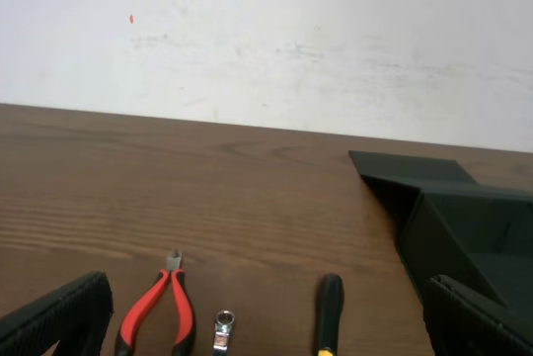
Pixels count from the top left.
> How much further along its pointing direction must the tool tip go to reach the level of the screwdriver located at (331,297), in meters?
Roughly 0.135 m.
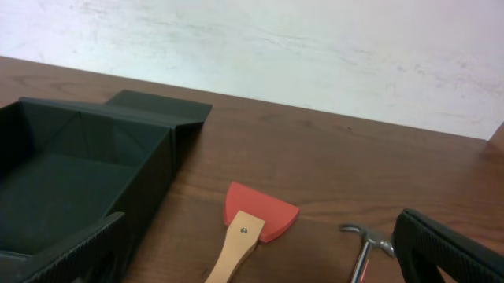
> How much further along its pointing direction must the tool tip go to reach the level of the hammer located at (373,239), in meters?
Roughly 0.163 m.
